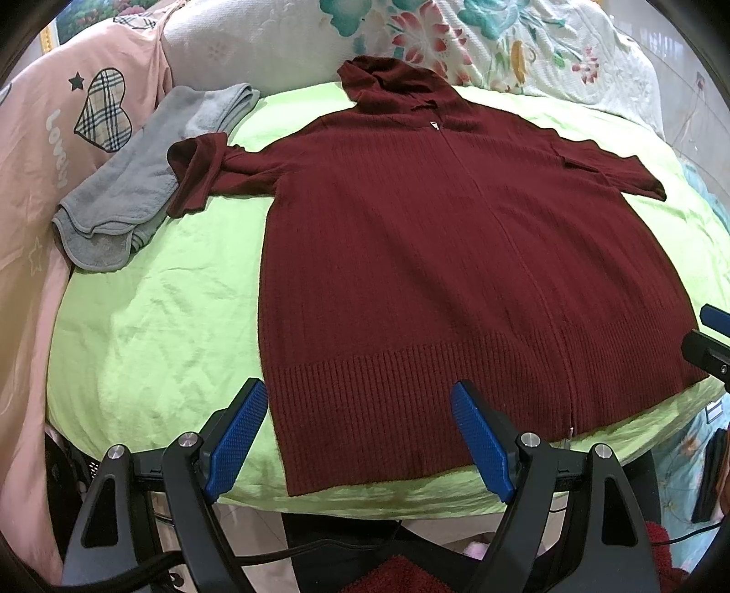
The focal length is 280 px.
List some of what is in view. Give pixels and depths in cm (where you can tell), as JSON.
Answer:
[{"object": "folded grey towel", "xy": [132, 182], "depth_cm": 31.1}, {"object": "dark red knitted zip cardigan", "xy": [410, 255], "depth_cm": 22.8}, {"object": "lime green sheet", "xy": [159, 319], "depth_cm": 23.0}, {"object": "floral quilt", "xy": [502, 41]}, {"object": "plaid heart", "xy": [108, 114]}]

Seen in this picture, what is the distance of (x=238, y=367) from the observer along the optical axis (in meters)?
0.197

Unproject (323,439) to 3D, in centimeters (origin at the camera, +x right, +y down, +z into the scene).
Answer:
(-2.2, 8.0, 15.6)

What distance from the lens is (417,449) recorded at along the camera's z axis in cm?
14.7

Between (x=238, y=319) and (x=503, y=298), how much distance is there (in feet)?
0.702

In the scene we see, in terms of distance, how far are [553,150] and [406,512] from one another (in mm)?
486

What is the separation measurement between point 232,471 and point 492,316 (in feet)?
0.596

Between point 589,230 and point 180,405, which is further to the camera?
point 589,230

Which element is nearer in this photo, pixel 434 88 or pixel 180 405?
pixel 180 405

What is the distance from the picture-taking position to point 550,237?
22.4 centimetres

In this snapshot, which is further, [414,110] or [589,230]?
[414,110]

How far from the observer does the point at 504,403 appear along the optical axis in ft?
0.502

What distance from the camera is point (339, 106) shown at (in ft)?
1.425

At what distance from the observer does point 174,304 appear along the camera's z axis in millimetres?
239

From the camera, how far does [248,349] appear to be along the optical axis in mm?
207

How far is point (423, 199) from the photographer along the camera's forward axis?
0.270 meters

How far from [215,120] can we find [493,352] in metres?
0.582

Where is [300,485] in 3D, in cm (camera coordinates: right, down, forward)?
(-3.6, 10.8, 14.3)
